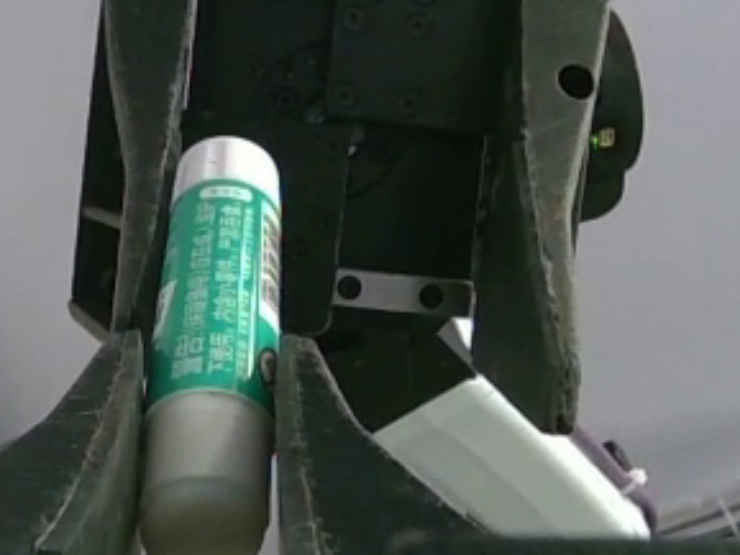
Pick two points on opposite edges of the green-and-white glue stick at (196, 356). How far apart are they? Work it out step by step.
Physical size ≈ 1.8 cm
Edge pixels: (151, 354), (274, 362)
Size in pixels = √((274 − 151)² + (362 − 354)²) = 123 px
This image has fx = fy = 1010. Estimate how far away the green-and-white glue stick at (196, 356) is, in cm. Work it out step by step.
Depth = focal length × physical size ÷ size in pixels = 1010 × 1.8 ÷ 123 = 14.8 cm
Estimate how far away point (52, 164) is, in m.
0.768
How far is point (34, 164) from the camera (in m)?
0.769
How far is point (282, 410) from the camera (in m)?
0.113
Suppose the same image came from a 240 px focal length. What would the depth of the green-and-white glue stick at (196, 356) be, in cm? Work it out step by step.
Depth = focal length × physical size ÷ size in pixels = 240 × 1.8 ÷ 123 = 3.5 cm
